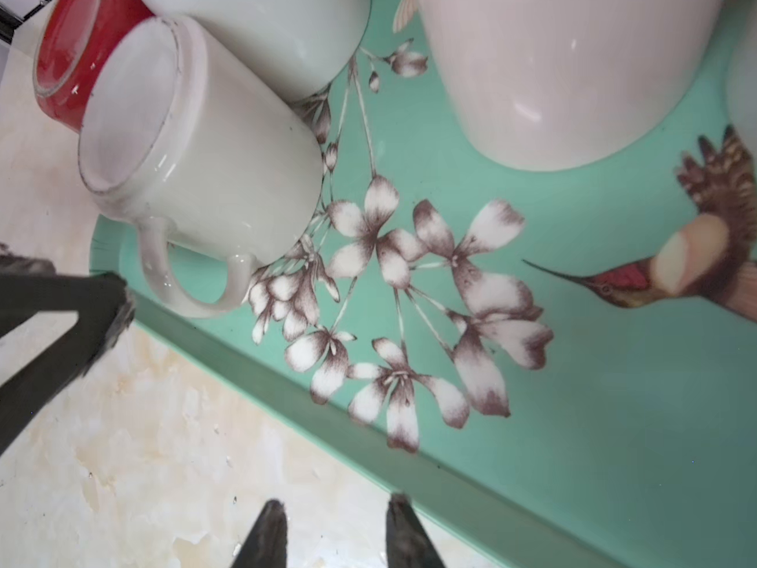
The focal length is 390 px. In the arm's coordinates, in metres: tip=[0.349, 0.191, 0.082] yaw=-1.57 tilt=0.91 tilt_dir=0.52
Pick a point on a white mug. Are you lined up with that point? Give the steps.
White mug: at (200, 159)
Going straight down, the gripper lands at: (420, 490)
Error right in the image ≈ -0.059 m
Error up in the image ≈ 0.113 m
Image right, in the arm's axes = (cos(yaw), sin(yaw)) = (cos(-1.57), sin(-1.57)) = (0.001, -1.000)
Image up, in the arm's axes = (-sin(yaw), cos(yaw)) = (1.000, 0.001)
Move = error right * image right + error up * image up = -0.059 * (0.001, -1.000) + 0.113 * (1.000, 0.001) = (0.113, 0.059) m
New position = tip + move = (0.349, 0.191) + (0.113, 0.059) = (0.462, 0.250) m
Distance to move = sqrt(0.113^2 + 0.059^2) = 0.127 m
Lined up (within 0.02 m)? 0.127 >= 0.02, so no
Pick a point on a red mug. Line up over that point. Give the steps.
Red mug: at (99, 9)
Going straight down, the gripper lands at: (420, 490)
Error right in the image ≈ -0.110 m
Error up in the image ≈ 0.191 m
Image right, in the arm's axes = (cos(yaw), sin(yaw)) = (cos(-1.57), sin(-1.57)) = (0.001, -1.000)
Image up, in the arm's axes = (-sin(yaw), cos(yaw)) = (1.000, 0.001)
Move = error right * image right + error up * image up = -0.110 * (0.001, -1.000) + 0.191 * (1.000, 0.001) = (0.191, 0.110) m
New position = tip + move = (0.349, 0.191) + (0.191, 0.110) = (0.540, 0.301) m
Distance to move = sqrt(0.191^2 + 0.110^2) = 0.220 m
Already lined up (within 0.02 m)? 0.220 >= 0.02, so no
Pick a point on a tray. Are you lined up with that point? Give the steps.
Tray: at (659, 453)
Going straight down, the gripper lands at: (420, 490)
Error right in the image ≈ 0.072 m
Error up in the image ≈ 0.014 m
Image right, in the arm's axes = (cos(yaw), sin(yaw)) = (cos(-1.57), sin(-1.57)) = (0.001, -1.000)
Image up, in the arm's axes = (-sin(yaw), cos(yaw)) = (1.000, 0.001)
Move = error right * image right + error up * image up = 0.072 * (0.001, -1.000) + 0.014 * (1.000, 0.001) = (0.014, -0.072) m
New position = tip + move = (0.349, 0.191) + (0.014, -0.072) = (0.363, 0.119) m
Distance to move = sqrt(0.014^2 + (-0.072)^2) = 0.073 m
Lined up (within 0.02 m)? 0.073 >= 0.02, so no
